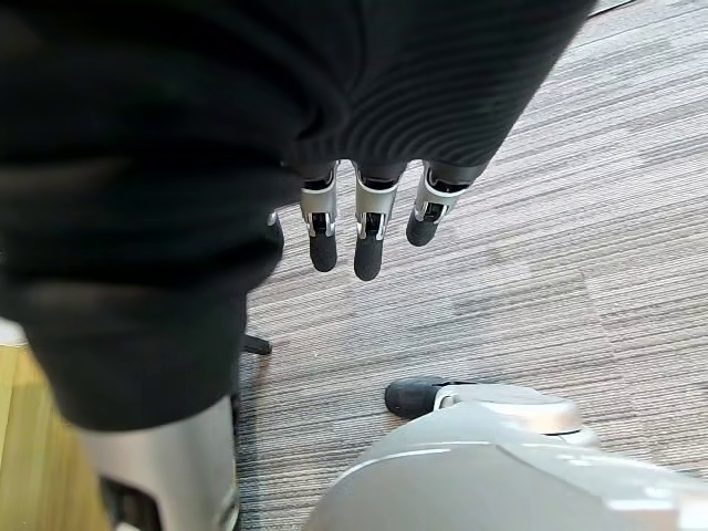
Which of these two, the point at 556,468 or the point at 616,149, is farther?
the point at 616,149

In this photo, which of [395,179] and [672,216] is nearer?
[395,179]

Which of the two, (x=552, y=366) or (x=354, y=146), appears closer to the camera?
(x=354, y=146)

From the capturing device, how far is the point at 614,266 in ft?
1.606

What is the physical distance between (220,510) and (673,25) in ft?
3.045

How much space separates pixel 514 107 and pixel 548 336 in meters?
0.522

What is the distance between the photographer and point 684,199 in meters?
0.482

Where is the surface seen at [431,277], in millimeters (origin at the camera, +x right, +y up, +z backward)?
(153, 2, -577)

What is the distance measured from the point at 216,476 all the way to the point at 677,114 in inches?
30.77

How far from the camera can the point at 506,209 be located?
22.37 inches

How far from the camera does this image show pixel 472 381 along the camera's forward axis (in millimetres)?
511

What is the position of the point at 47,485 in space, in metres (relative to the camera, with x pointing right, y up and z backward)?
(-0.327, -0.229, -0.356)

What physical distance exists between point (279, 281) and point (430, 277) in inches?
11.86

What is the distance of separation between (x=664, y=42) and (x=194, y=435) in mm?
887

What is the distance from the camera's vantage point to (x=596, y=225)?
0.513 metres

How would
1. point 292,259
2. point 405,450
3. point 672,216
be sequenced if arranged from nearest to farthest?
point 405,450 → point 672,216 → point 292,259

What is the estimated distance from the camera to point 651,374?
43.9 cm

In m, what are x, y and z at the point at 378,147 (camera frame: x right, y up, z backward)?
(0.007, 0.028, -0.070)

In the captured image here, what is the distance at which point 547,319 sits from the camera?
1.643 feet

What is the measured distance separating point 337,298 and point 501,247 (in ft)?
0.975

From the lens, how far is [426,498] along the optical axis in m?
0.112

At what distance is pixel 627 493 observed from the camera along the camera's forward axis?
9.1 cm

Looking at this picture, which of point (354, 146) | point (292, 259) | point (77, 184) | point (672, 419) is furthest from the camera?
point (292, 259)
